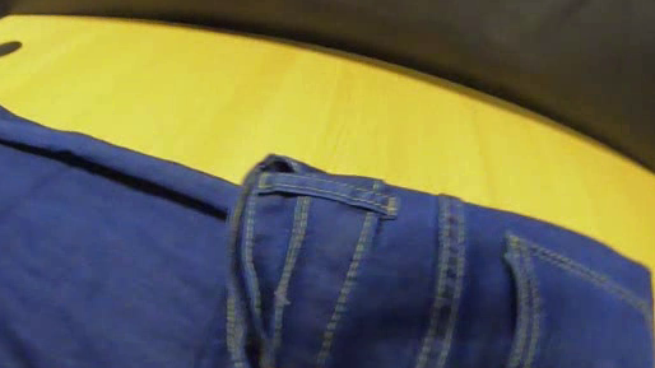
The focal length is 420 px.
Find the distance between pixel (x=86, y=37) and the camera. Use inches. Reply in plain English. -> The z-distance from the camera to pixel (x=86, y=37) is 16.7in.
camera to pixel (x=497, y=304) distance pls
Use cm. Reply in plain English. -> Along the camera's viewing axis, pixel (x=497, y=304) is 15.8cm out.
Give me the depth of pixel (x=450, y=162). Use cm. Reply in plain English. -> Pixel (x=450, y=162) appears at a camera distance of 34.9cm.
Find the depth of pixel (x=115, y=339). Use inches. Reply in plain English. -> Along the camera's viewing axis, pixel (x=115, y=339) is 6.3in out.
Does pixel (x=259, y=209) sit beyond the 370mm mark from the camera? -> no
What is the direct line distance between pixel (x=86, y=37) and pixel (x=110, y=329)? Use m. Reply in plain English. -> Pixel (x=86, y=37) and pixel (x=110, y=329) are 0.442m apart.
